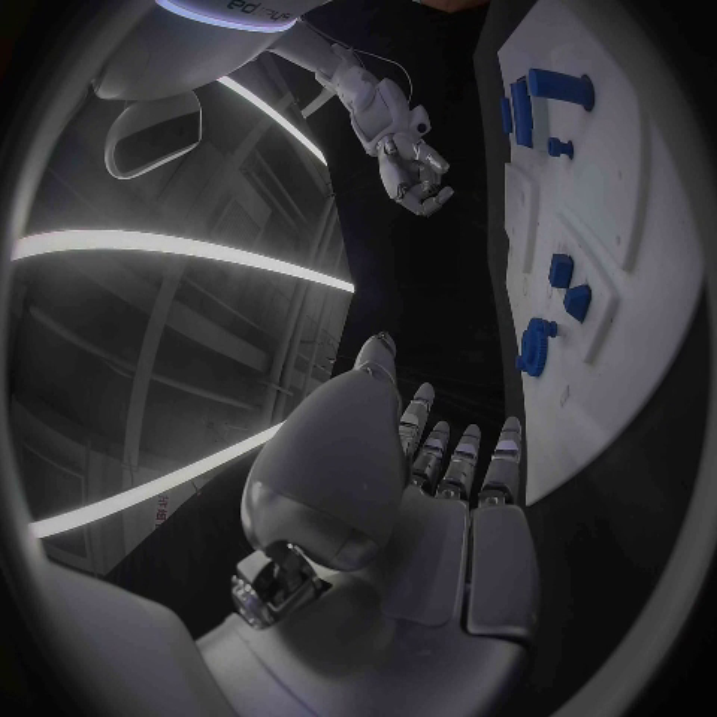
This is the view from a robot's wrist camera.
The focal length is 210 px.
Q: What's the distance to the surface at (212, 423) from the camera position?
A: around 2.09 metres
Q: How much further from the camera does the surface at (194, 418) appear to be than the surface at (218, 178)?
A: around 0.36 metres
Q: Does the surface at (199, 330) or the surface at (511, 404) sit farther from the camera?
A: the surface at (199, 330)
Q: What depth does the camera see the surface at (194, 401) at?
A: around 1.89 metres
